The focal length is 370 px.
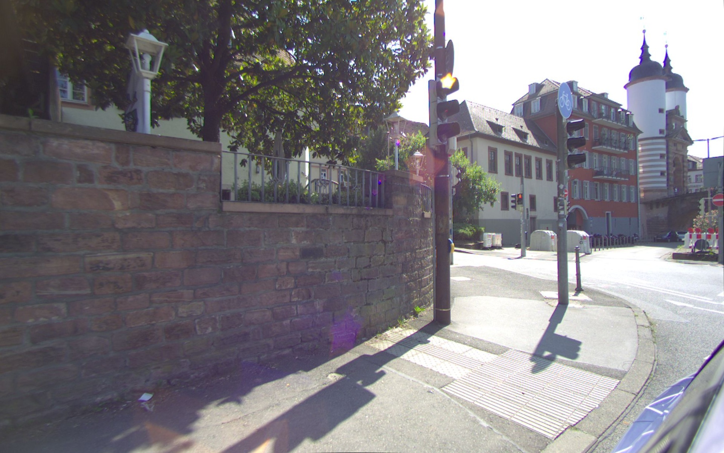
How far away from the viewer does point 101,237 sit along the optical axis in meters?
2.75

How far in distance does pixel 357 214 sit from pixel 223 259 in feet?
5.39

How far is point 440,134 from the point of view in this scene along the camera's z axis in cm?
485

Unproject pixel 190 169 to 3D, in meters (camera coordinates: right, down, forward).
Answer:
(-1.40, -0.42, 3.14)

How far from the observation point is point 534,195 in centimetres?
3935

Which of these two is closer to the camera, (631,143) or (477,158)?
(477,158)

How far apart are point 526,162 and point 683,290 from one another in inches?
1258

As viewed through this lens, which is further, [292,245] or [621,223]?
[621,223]

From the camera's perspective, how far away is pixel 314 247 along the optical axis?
3903mm

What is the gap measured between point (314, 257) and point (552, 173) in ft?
146

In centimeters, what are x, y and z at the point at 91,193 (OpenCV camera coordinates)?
(-192, -20, 271)

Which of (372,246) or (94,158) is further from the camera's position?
(372,246)

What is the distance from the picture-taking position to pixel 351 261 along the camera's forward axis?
4.32 meters

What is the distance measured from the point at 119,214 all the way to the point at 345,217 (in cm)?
218

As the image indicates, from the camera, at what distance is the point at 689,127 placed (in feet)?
192

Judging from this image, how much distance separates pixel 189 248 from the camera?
3134mm

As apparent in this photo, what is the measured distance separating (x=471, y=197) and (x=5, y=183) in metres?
26.6

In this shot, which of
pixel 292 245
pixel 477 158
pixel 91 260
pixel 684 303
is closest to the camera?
pixel 91 260

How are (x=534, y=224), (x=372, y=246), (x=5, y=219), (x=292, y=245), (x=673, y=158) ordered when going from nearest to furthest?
(x=5, y=219) < (x=292, y=245) < (x=372, y=246) < (x=534, y=224) < (x=673, y=158)

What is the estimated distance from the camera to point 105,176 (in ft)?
9.07

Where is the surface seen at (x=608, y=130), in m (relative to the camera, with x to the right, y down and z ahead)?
(33.81, -11.88, 50.27)

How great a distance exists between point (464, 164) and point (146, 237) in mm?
26523

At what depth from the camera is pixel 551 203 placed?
41562mm
